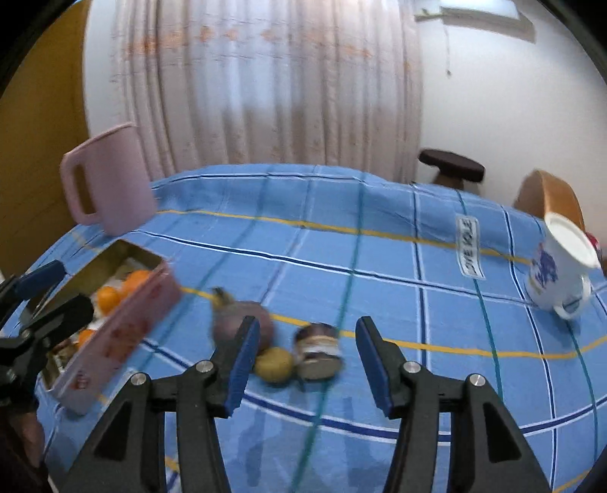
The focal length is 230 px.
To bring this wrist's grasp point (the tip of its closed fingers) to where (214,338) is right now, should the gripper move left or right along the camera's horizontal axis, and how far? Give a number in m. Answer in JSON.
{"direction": "left", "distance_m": 0.068}

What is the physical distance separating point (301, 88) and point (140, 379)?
4.709ft

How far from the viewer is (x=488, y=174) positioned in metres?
1.62

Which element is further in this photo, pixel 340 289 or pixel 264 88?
pixel 264 88

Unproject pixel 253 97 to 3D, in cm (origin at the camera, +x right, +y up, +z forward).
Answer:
(-26.9, 85.0, 96.5)

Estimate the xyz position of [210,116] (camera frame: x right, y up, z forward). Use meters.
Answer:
(-0.438, 0.665, 0.850)

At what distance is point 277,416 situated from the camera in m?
0.14

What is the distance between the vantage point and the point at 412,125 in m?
1.79

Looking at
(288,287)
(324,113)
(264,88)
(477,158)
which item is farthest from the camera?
(477,158)

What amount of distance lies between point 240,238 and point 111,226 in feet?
1.01

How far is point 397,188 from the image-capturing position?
0.30m

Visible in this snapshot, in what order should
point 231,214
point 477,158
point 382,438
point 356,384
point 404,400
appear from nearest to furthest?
point 404,400 < point 382,438 < point 356,384 < point 231,214 < point 477,158

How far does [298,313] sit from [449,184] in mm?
1909

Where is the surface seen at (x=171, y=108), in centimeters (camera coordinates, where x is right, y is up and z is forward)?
(-58.7, 66.8, 72.8)

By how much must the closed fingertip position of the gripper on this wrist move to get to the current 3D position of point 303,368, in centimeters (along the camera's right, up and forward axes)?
(-0.3, -3.5, 1.5)

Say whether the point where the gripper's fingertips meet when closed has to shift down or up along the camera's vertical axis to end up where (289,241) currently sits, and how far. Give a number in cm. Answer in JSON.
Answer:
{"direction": "up", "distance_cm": 6.2}

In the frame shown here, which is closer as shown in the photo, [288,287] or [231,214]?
[288,287]

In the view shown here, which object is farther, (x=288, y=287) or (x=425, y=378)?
(x=288, y=287)

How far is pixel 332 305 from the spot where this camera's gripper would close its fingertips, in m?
0.09

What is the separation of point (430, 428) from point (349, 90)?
1.71 meters

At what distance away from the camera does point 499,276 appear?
8.87 inches

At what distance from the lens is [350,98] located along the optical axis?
127.6 centimetres

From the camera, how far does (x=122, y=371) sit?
0.498ft

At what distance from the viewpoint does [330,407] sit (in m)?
0.14

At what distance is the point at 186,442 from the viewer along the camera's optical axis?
0.04 m

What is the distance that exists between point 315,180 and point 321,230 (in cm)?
8.2

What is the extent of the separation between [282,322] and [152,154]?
0.98 m
